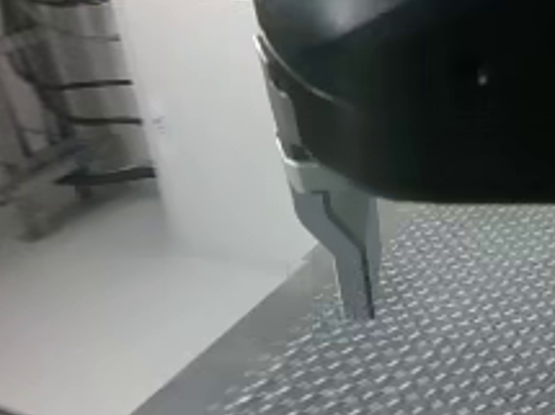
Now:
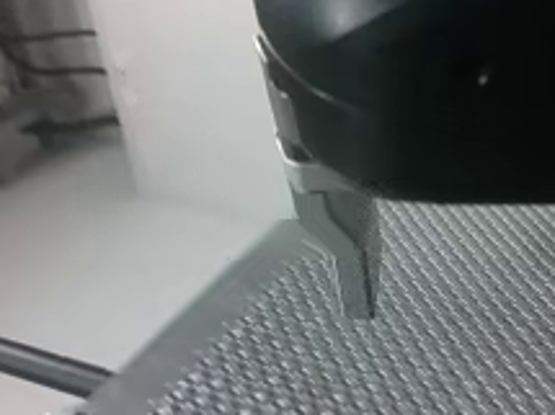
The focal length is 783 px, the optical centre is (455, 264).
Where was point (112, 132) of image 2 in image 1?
[149, 184]
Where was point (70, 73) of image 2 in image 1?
[109, 123]
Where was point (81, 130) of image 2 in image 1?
[119, 181]
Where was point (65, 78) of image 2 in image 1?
[103, 128]
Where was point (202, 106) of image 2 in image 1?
[237, 155]
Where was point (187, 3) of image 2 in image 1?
[223, 49]
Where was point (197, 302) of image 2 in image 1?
[201, 363]
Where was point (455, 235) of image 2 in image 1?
[506, 286]
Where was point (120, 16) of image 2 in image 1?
[156, 63]
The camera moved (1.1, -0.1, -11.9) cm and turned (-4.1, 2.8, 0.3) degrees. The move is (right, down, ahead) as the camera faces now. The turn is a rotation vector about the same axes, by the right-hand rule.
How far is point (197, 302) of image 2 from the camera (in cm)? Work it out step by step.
Same point in image 1: (201, 363)
Lens distortion: small
With the camera's turn undone = (201, 363) rotated by (4.1, -2.8, -0.3) degrees = (160, 309)
Disparity in x = 160 − 197 = -37 px
Pixels from centre = 160 − 455 = -295 px
Depth = (focal length × move right − pixels from centre × move ahead) / disparity = (783 × 1.1 − (-295) × (-11.9)) / (-37) = (861.3 − 3510.5) / (-37) = -2649.2 / (-37) = 71.6 cm
